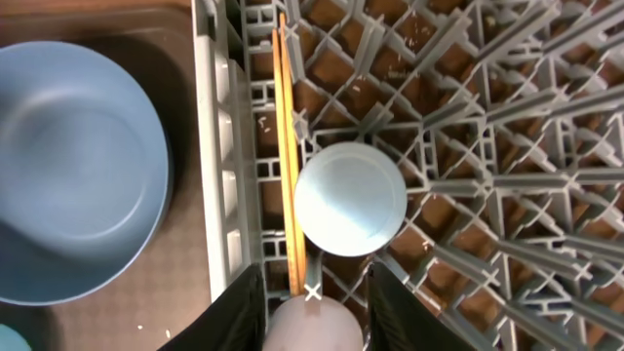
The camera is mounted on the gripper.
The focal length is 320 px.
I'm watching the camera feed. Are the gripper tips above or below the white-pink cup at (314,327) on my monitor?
In the camera image, the gripper tips are above the white-pink cup at (314,327).

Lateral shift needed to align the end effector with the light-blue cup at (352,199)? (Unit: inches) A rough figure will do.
Looks like 1 in to the right.

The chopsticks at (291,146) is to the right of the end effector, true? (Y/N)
N

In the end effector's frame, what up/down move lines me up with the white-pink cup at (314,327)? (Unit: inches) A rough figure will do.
Shift 4 in down.

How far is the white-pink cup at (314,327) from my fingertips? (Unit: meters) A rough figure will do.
Around 0.13 m to the white-pink cup at (314,327).

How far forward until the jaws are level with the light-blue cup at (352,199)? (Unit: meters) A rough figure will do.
That'd be 0.07 m.

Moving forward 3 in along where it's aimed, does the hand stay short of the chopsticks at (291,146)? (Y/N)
Y

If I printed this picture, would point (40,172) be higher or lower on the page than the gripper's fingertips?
Point (40,172) is higher in the picture.

